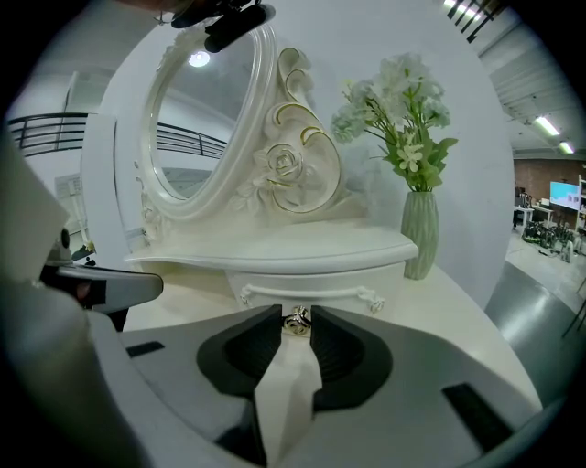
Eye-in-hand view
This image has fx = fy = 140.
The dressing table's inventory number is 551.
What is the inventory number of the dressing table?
The dressing table's inventory number is 551.
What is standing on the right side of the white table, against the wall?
It is a green vase holding pale flowers and leaves.
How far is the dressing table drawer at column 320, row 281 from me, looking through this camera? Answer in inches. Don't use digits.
Four inches
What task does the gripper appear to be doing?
Opening or closing a drawer
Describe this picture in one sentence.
A gripper with dark fingertips reaches toward a white dressing table that has an ornate oval mirror, with a bright office-like space in the background.
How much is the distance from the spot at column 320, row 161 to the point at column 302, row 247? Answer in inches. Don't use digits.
Six inches
